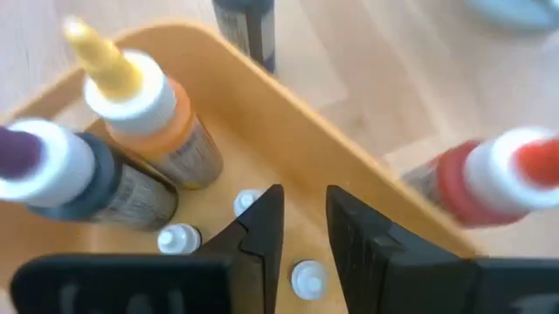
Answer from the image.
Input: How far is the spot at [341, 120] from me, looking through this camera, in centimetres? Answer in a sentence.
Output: Looking through the camera, the spot at [341, 120] is about 20.2 centimeters away.
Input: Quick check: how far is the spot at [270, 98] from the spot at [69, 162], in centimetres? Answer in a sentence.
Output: Going straight from the spot at [270, 98] to the spot at [69, 162] covers 7.8 centimeters.
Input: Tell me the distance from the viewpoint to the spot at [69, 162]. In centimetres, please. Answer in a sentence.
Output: From where the picture was taken, the spot at [69, 162] is about 9.3 centimeters away.
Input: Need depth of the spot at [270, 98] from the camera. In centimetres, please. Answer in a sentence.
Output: The depth of the spot at [270, 98] is 12.6 centimeters.
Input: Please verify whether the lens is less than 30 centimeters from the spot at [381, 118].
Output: yes
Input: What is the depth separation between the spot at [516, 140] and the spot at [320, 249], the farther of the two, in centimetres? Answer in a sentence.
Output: The additional distance from the camera to the spot at [320, 249], beyond the spot at [516, 140], is 7.8 centimeters.
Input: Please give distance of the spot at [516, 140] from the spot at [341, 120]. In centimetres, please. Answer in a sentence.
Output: As the crow flies, the spot at [516, 140] to the spot at [341, 120] is 11.5 centimeters.
